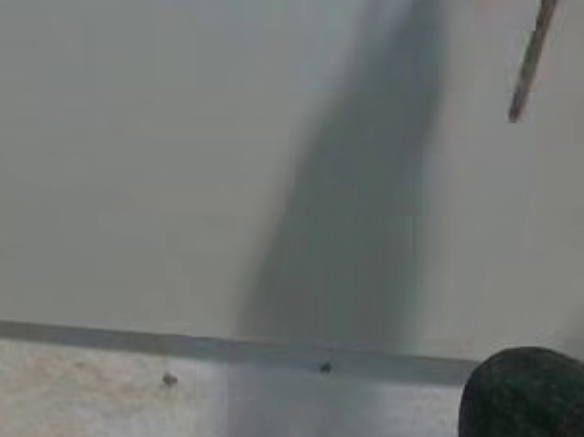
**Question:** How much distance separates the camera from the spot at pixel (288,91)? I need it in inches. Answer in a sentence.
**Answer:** The spot at pixel (288,91) appears at a camera distance of 9.8 in.

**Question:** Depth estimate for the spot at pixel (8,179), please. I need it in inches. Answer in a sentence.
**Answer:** The distance from the camera to the spot at pixel (8,179) comes out to 9.6 in.

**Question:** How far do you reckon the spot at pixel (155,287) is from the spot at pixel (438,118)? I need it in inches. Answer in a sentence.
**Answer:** In the real scene, the spot at pixel (155,287) and the spot at pixel (438,118) are separated by 4.1 in, point to point.

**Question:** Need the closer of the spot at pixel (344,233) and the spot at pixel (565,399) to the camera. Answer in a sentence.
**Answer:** Of the spot at pixel (344,233) and the spot at pixel (565,399), the camera is closer to the spot at pixel (565,399).

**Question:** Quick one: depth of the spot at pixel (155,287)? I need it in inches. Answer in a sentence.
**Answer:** Measured from the camera, the spot at pixel (155,287) is 10.3 in away.

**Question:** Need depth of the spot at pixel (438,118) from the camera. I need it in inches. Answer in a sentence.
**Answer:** The spot at pixel (438,118) sits 10.1 in from the camera.

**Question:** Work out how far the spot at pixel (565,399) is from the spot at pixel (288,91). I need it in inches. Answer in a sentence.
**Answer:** The spot at pixel (565,399) and the spot at pixel (288,91) sit about 6.8 in from each other.

